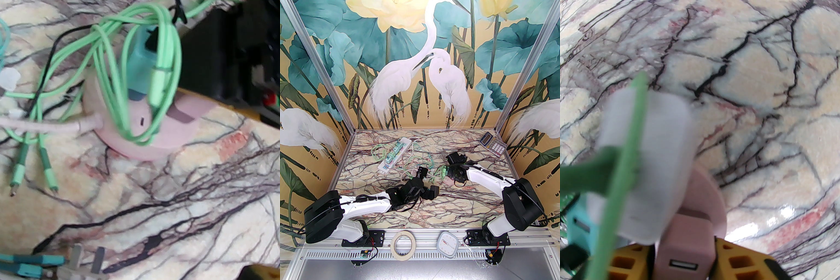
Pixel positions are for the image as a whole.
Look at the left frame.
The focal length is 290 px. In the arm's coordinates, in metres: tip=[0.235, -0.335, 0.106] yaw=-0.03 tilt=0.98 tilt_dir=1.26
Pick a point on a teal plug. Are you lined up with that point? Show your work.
Teal plug: at (139, 60)
Going straight down, the gripper lands at: (55, 274)
Offset right in the picture ≈ 0.031 m
Offset up in the picture ≈ 0.125 m
Picture right, in the arm's axes = (cos(yaw), sin(yaw)) = (cos(-0.03), sin(-0.03)) = (1.000, -0.030)
Picture up, in the arm's axes = (-sin(yaw), cos(yaw)) = (0.030, 1.000)
Move = offset right · picture right + offset up · picture up = 0.031 · (1.000, -0.030) + 0.125 · (0.030, 1.000) = (0.035, 0.124) m
Target = tip + move = (0.235, -0.335) + (0.035, 0.124) = (0.270, -0.211) m
Distance to move = √(0.035² + 0.124²) = 0.129 m
Lined up (within 0.02 m)? 0.129 ≥ 0.02, so no
